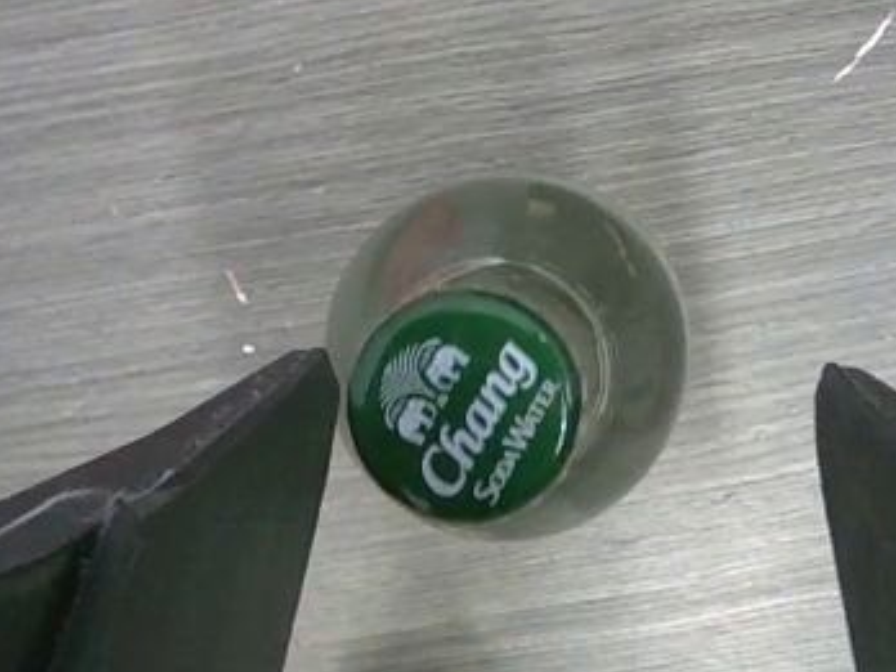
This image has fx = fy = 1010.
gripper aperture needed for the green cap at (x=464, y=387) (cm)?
Around 2.6 cm across.

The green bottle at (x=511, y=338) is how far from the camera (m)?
Its depth is about 0.112 m.

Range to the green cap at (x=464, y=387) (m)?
Around 0.112 m.

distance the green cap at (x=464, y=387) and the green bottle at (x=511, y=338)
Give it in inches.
Just about 0.3 in.

